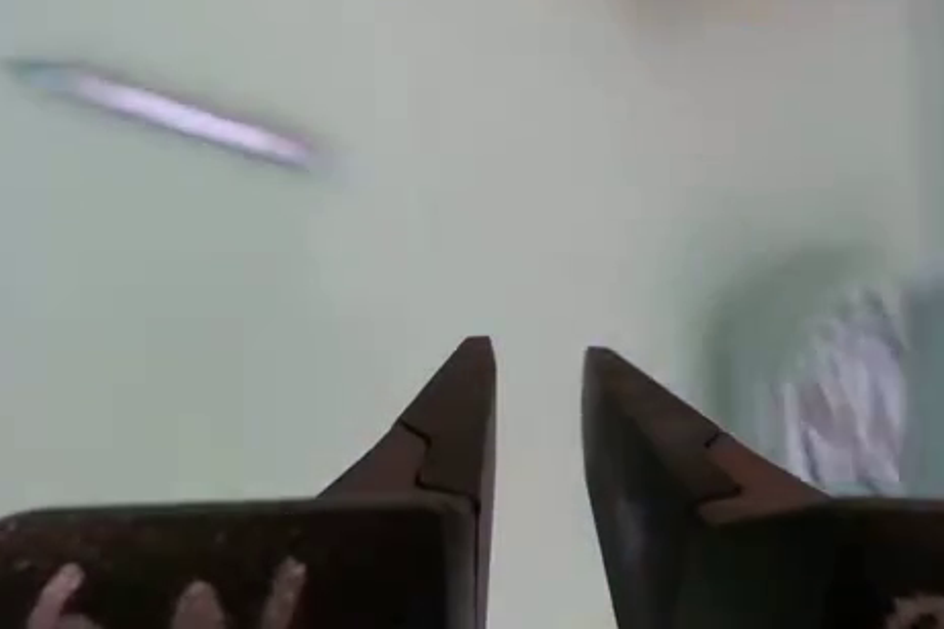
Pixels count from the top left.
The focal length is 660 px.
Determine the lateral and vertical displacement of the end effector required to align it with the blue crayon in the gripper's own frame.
10.4 cm to the left, 3.2 cm up
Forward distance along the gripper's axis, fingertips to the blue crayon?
10.1 cm
